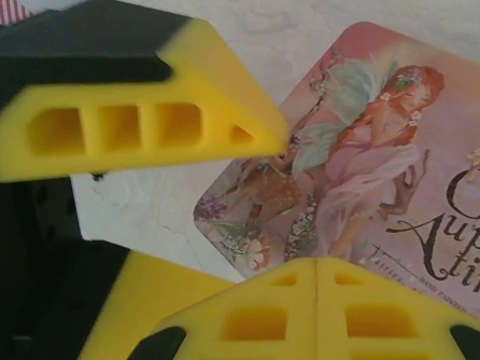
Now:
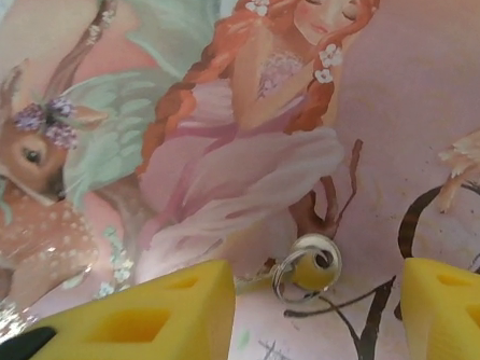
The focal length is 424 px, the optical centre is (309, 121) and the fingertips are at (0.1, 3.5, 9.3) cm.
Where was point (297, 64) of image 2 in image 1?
[401, 118]
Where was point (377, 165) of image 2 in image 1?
[436, 160]
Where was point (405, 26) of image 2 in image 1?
[450, 103]
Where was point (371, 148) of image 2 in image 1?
[434, 152]
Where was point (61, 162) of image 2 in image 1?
[293, 158]
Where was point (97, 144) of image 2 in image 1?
[309, 151]
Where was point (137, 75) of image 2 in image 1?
[331, 124]
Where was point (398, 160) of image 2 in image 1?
[446, 158]
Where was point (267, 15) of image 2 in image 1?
[389, 100]
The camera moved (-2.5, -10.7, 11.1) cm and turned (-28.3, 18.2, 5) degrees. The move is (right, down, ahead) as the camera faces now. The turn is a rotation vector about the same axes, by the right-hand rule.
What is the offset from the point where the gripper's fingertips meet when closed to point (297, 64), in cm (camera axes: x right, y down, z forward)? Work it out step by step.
Match in image 1: (401, 118)
Lens distortion: small
Corrected for the turn = (401, 118) rotated by (28.3, -18.2, -5) degrees = (254, -114)
Shift in y = -114 - 64 = -178 px
Pixels from centre = -114 - 121 = -235 px
Depth = (focal length × move down - pixels from centre × move ahead) / shift = (424 × (-10.7) - (-235) × 11.1) / (-178) = (-4536.8 - (-2608.5)) / (-178) = -1928.3 / (-178) = 10.8 cm
Right of the camera = (x - centre x) × depth / focal length = (297 - 309) × 10.8 / 424 = -0.3 cm
Down from the camera = (y - centre y) × depth / focal length = (64 - 121) × 10.8 / 424 = -1.5 cm
From the fingertips = (right, down, depth) - fingertips = (-0.3, -1.5, 10.8) - (0.1, 3.5, 9.3) = (-0.4, -5.0, 1.5) cm
Would the fingertips close on that exact spot? no
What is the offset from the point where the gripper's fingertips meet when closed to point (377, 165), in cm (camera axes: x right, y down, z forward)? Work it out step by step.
Match in image 1: (436, 160)
Lens distortion: small
Corrected for the turn = (436, 160) rotated by (28.3, -18.2, -5) degrees = (293, -64)
Shift in y = -64 - 165 = -229 px
Pixels from centre = -64 - 121 = -185 px
Depth = (focal length × move down - pixels from centre × move ahead) / shift = (424 × (-10.7) - (-185) × 11.1) / (-229) = (-4536.8 - (-2053.5)) / (-229) = -2483.3 / (-229) = 10.8 cm
Right of the camera = (x - centre x) × depth / focal length = (377 - 309) × 10.8 / 424 = 1.7 cm
Down from the camera = (y - centre y) × depth / focal length = (165 - 121) × 10.8 / 424 = 1.1 cm
From the fingertips = (right, down, depth) - fingertips = (1.7, 1.1, 10.8) - (0.1, 3.5, 9.3) = (1.6, -2.4, 1.5) cm
Would the fingertips close on that exact spot? no
